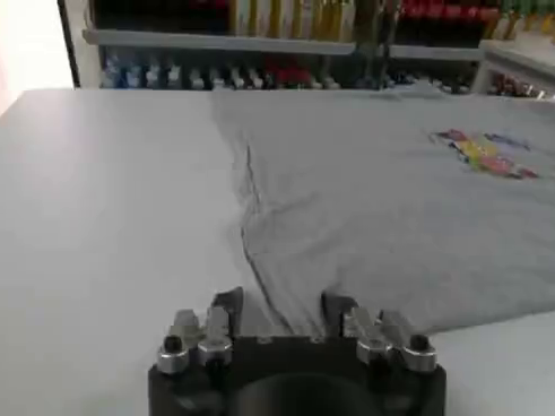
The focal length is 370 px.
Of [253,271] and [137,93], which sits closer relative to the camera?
[253,271]

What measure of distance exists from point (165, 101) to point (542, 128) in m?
0.474

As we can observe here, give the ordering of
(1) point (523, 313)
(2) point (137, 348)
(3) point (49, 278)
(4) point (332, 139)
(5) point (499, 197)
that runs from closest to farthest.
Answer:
(2) point (137, 348) < (3) point (49, 278) < (1) point (523, 313) < (5) point (499, 197) < (4) point (332, 139)

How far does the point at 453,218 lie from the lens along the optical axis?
12.08 inches

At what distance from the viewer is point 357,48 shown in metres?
1.319

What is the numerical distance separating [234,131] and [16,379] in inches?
11.07

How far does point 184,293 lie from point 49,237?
102 mm

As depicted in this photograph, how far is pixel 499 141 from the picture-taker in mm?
439

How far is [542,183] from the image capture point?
14.63 inches

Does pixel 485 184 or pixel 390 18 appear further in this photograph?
pixel 390 18

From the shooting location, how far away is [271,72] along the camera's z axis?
4.294ft

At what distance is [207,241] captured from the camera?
0.252 m

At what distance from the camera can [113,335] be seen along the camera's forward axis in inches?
7.40

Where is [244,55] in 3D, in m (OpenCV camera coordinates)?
(-0.116, -0.533, 1.310)

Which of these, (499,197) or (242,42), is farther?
(242,42)

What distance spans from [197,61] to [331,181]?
110.0 centimetres

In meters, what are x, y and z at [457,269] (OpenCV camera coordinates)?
(0.123, 0.042, 0.259)

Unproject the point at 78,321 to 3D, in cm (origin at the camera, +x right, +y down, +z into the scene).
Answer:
(-10.5, 6.0, 19.1)

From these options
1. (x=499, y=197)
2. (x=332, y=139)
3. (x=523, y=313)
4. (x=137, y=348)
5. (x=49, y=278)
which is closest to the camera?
(x=137, y=348)

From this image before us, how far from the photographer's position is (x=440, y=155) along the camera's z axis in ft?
1.294

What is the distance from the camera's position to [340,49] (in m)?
1.309

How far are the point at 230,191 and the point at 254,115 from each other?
151 mm

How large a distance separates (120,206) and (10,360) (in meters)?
0.123
